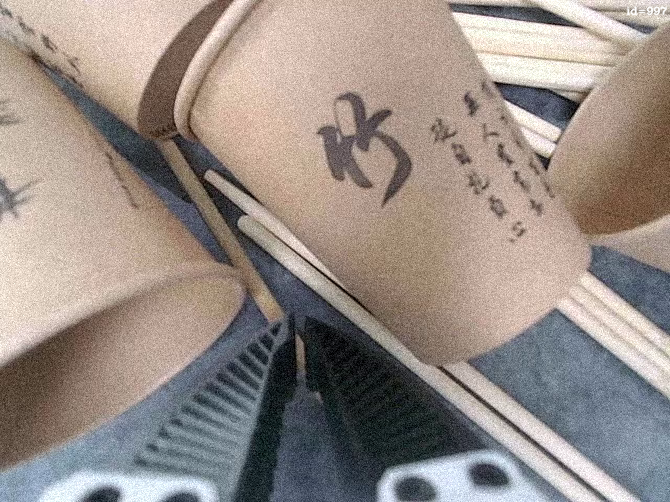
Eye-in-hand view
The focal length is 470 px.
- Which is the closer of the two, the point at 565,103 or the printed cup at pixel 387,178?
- The printed cup at pixel 387,178.
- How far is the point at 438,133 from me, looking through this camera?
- 9 centimetres.
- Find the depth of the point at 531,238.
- 10 centimetres.
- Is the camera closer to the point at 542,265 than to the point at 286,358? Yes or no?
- Yes.
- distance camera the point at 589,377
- 15 centimetres.
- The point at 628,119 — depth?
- 15 centimetres.
